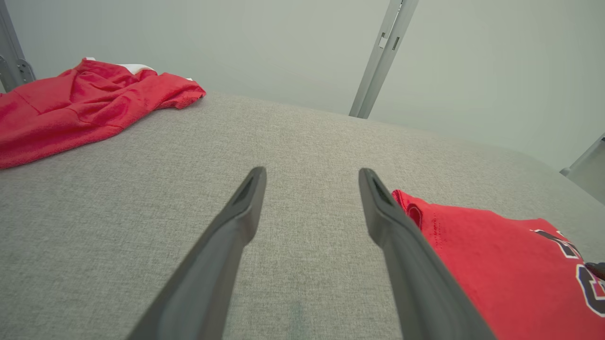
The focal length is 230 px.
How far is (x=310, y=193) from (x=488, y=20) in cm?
76.9

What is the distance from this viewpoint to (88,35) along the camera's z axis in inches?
23.09

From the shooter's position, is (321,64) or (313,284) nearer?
(313,284)

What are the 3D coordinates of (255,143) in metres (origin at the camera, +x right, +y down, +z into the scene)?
(-0.057, -0.024, 0.286)

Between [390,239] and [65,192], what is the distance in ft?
0.808

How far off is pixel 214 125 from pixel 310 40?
1.501 feet

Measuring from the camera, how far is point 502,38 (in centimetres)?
64.3

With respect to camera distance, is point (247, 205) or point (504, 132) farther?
point (504, 132)

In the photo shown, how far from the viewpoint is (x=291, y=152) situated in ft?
0.943

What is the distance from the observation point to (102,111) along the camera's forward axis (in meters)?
0.236

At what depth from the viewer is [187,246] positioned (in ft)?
0.557

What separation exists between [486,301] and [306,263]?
0.448ft

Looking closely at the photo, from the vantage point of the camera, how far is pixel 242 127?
12.16 inches

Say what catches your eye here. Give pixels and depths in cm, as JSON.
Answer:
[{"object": "crumpled garment", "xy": [81, 104], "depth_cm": 22.0}]

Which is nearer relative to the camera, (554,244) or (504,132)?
(554,244)

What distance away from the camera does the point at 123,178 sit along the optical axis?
0.202 meters

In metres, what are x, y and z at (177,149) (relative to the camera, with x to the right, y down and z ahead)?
(-0.135, -0.014, 0.247)

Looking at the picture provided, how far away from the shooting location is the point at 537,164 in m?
0.505
